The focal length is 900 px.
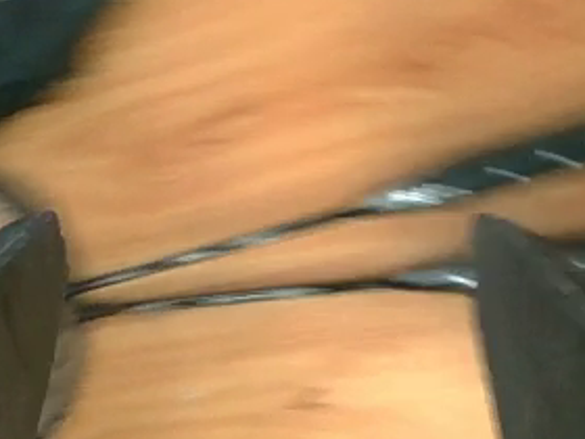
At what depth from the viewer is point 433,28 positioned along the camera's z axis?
0.45 meters

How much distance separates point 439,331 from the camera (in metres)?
0.46

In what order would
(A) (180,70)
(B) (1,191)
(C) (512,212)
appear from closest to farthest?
(C) (512,212)
(A) (180,70)
(B) (1,191)

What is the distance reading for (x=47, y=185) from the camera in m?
0.58

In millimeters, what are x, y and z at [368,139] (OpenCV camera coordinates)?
(40, -43, 472)

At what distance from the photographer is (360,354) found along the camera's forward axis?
0.48m

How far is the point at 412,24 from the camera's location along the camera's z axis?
1.509ft

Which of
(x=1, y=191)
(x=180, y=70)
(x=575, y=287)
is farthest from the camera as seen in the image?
(x=1, y=191)

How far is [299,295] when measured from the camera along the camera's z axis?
493 millimetres

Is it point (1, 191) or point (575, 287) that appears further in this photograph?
point (1, 191)

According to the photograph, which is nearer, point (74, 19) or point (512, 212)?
point (512, 212)

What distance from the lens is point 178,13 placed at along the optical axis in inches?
20.74

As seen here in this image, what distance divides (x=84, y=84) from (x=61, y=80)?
0.048 feet

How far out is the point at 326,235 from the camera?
0.48 meters

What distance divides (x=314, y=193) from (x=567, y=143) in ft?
0.46

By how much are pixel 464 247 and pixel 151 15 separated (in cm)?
23.6

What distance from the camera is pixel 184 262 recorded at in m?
0.53

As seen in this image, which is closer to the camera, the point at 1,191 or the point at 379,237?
the point at 379,237

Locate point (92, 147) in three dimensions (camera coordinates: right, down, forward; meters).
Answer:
(-0.125, -0.046, 0.559)

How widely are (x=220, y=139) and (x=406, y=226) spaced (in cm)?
12.2

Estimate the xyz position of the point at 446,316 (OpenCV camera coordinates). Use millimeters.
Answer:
(76, 47, 455)

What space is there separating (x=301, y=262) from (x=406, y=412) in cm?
9.5
